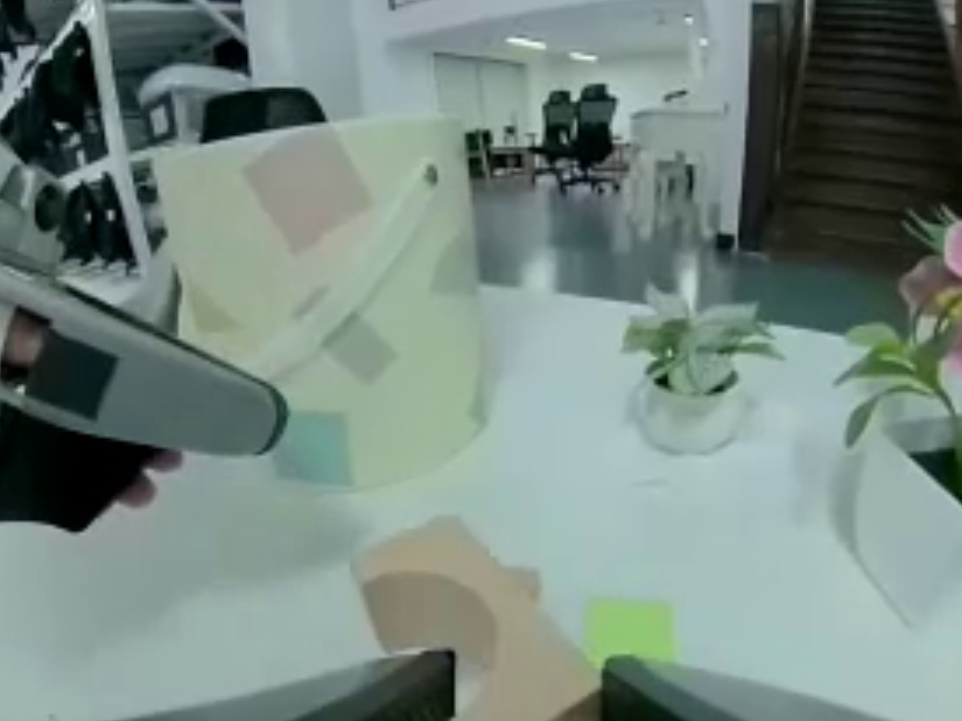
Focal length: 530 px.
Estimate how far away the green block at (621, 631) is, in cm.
17.5
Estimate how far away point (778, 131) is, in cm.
248.2
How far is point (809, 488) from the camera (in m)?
0.262
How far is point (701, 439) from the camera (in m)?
0.282
